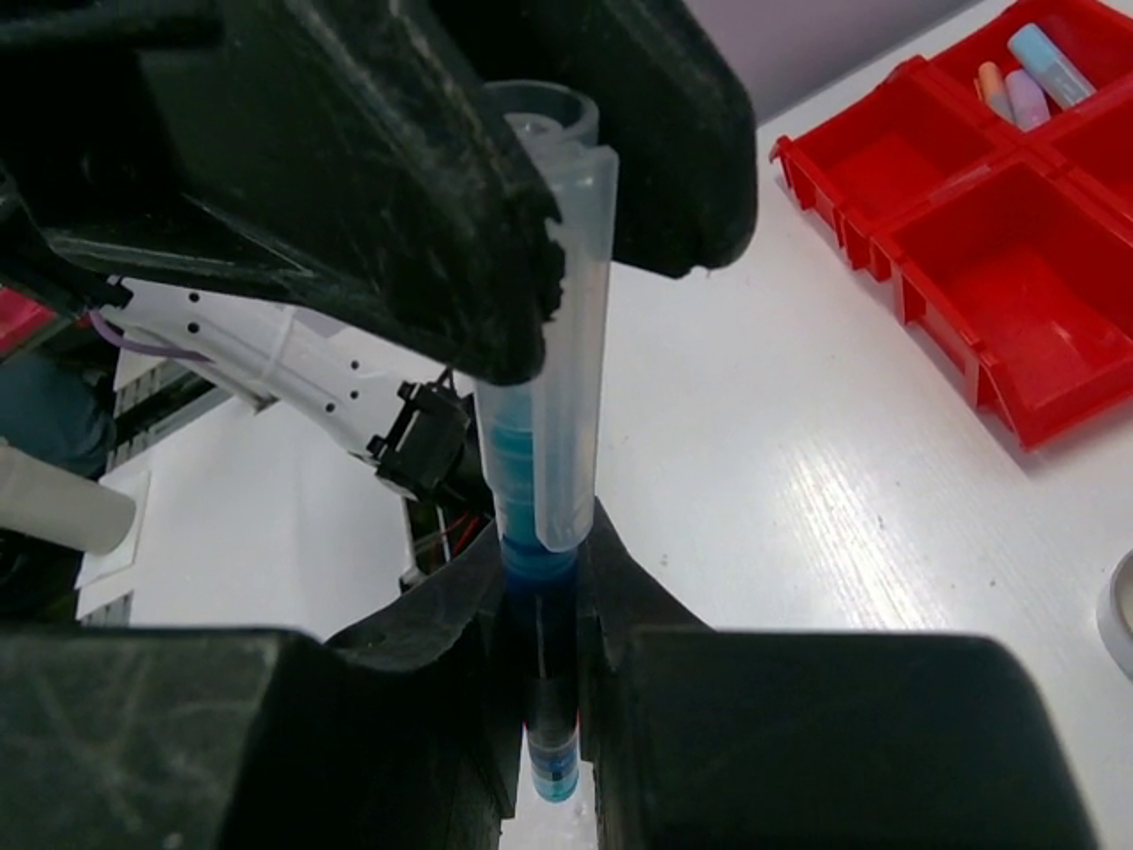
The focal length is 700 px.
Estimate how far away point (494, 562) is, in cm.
10.2
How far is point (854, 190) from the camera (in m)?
0.63
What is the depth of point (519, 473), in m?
0.08
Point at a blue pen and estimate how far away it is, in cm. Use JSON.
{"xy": [540, 424], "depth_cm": 7.3}
